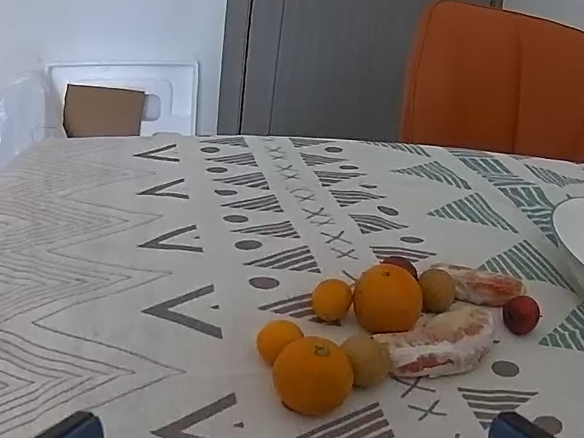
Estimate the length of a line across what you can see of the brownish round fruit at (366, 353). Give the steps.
Real span: about 2.6 cm
Edges: (360, 335), (377, 383)
Span in the image = sqrt((377 - 360)^2 + (383 - 335)^2) = 51 px
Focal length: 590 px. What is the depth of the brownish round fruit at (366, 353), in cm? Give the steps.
Depth = focal length * real span / span in the image = 590 * 2.6 / 51 = 30.1 cm
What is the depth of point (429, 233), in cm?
44.3
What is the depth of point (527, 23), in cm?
87.6
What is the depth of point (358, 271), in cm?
38.0
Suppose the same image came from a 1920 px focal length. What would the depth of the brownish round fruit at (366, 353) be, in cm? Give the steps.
Depth = focal length * real span / span in the image = 1920 * 2.6 / 51 = 97.9 cm
